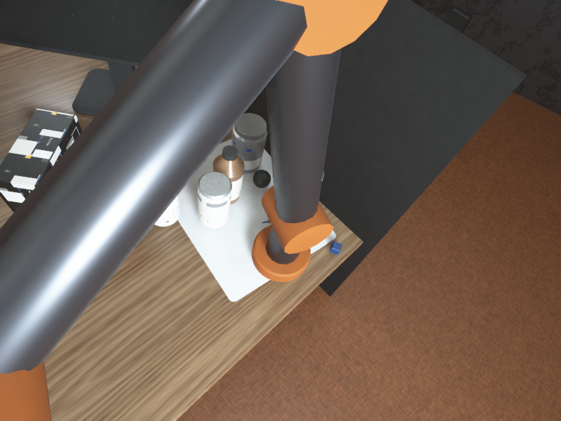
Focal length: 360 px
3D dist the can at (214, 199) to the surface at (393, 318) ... 137.4 cm.
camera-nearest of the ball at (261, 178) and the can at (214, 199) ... The can.
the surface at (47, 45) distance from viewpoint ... 81.5 cm.
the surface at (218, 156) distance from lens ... 73.8 cm.
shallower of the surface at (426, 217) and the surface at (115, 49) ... The surface at (115, 49).
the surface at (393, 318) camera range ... 174.2 cm.
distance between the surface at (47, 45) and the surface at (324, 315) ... 143.4 cm.
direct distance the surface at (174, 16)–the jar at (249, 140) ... 29.9 cm.
